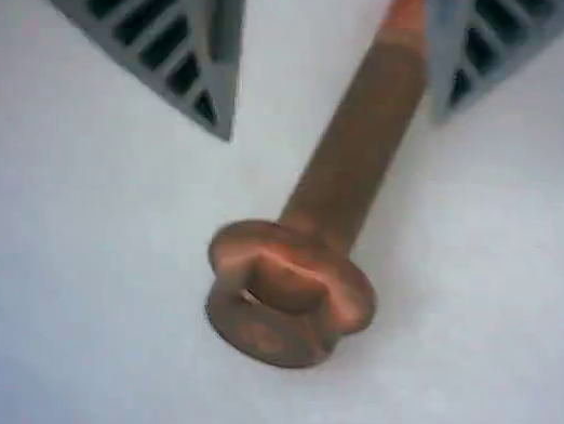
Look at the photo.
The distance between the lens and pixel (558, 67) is 15 cm.
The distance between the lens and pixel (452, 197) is 17 cm.
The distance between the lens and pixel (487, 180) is 17 cm.
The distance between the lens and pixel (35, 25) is 14 cm.
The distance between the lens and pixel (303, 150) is 16 cm.
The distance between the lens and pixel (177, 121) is 15 cm.
